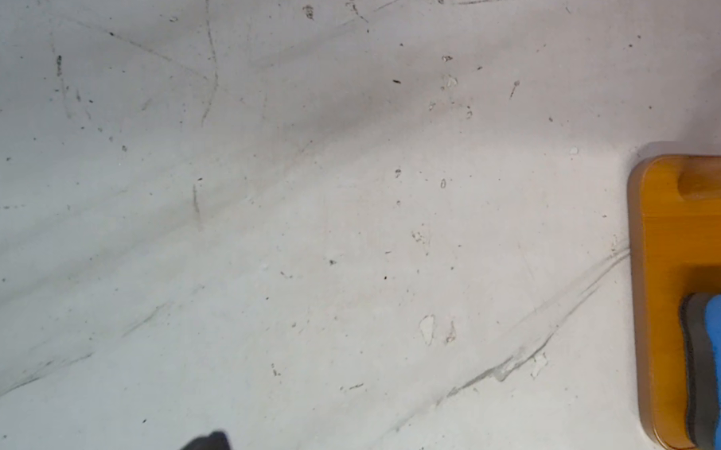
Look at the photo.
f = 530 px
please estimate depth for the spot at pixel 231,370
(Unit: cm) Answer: The spot at pixel 231,370 sits about 24.2 cm away.
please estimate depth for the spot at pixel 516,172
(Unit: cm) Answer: The spot at pixel 516,172 sits about 24.9 cm away.
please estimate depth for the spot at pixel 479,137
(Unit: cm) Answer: The spot at pixel 479,137 sits about 24.8 cm away.
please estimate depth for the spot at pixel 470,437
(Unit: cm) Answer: The spot at pixel 470,437 sits about 24.4 cm away.
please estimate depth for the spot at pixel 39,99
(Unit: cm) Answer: The spot at pixel 39,99 sits about 24.3 cm away.
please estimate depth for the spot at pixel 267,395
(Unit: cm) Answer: The spot at pixel 267,395 sits about 24.2 cm away.
